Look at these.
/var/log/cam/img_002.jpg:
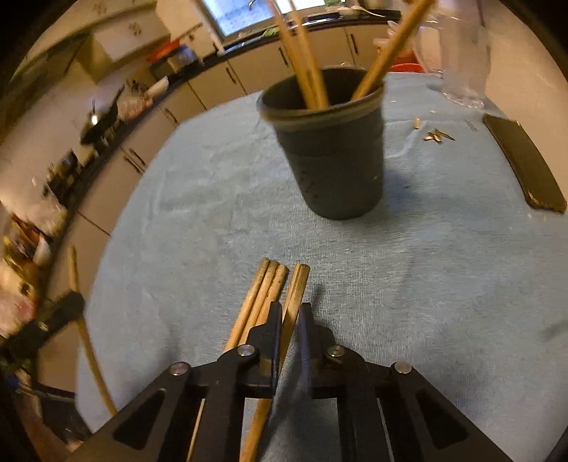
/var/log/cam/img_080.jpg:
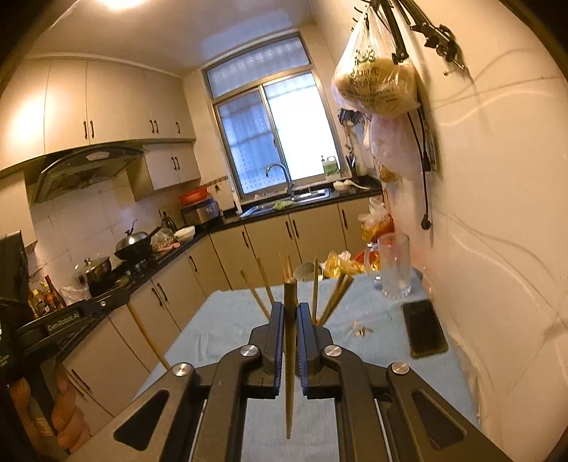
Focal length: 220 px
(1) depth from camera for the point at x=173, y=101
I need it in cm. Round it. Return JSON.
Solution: {"value_cm": 160}
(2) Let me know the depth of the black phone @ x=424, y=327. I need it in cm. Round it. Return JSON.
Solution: {"value_cm": 37}
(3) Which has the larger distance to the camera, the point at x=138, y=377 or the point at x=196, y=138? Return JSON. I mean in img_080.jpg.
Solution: {"value": "point at x=196, y=138"}
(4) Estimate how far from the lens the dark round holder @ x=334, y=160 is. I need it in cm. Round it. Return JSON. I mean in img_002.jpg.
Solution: {"value_cm": 12}
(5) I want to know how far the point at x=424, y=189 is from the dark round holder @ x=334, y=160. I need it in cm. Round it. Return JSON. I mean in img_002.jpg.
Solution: {"value_cm": 10}
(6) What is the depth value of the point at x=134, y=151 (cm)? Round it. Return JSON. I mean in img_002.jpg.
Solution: {"value_cm": 84}
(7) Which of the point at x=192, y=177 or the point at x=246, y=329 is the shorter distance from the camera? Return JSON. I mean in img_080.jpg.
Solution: {"value": "point at x=246, y=329"}
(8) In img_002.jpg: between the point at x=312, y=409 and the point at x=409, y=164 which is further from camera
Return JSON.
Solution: {"value": "point at x=409, y=164"}
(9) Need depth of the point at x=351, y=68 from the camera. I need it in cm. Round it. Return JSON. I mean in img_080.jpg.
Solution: {"value_cm": 40}
